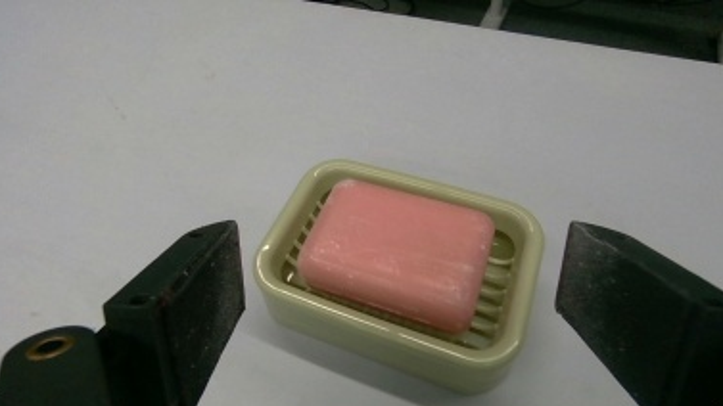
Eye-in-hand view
### At which pixel can you see the soap dish, and how far away, in cm? Not visible? Then just say "absent".
column 482, row 360, 15.9 centimetres

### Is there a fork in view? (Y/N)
N.

### How far back from the lens is the white table @ column 104, row 115? Measure in cm. Not visible? Then just say "absent".
30.7 centimetres.

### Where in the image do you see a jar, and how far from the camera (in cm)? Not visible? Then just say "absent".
absent

### Point to the pink soap bar, then give the depth in cm. Not visible? Then just say "absent".
column 396, row 253, 17.3 centimetres

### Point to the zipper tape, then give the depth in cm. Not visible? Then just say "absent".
absent

